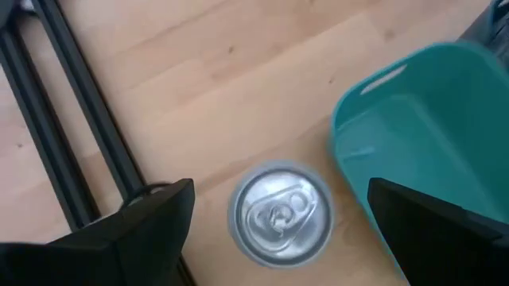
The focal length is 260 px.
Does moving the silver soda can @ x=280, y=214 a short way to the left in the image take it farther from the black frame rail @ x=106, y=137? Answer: no
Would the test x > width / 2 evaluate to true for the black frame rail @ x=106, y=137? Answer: no
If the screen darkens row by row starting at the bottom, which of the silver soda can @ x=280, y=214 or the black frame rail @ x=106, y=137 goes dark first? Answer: the silver soda can
